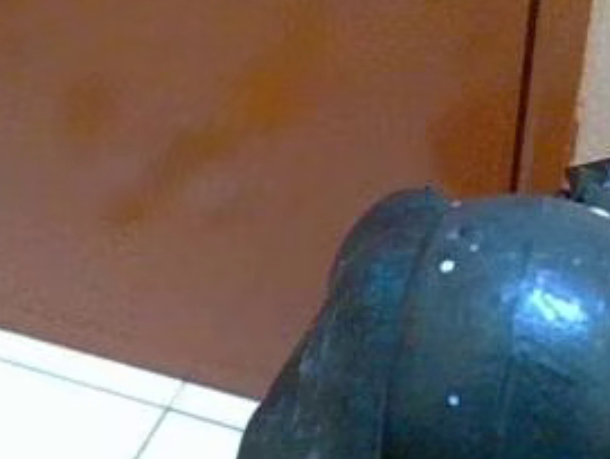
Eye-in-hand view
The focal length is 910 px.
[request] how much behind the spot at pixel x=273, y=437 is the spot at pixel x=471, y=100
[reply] 0.552 m behind.
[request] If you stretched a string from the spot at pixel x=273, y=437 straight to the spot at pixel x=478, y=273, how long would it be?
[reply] Best guess: 0.020 m.
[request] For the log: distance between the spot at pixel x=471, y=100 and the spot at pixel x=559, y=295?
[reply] Roughly 0.577 m in a straight line.
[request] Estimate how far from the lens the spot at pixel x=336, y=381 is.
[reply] Around 0.066 m.
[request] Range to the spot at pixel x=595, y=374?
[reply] 0.058 m, roughly.
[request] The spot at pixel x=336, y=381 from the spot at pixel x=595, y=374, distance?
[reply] 0.018 m
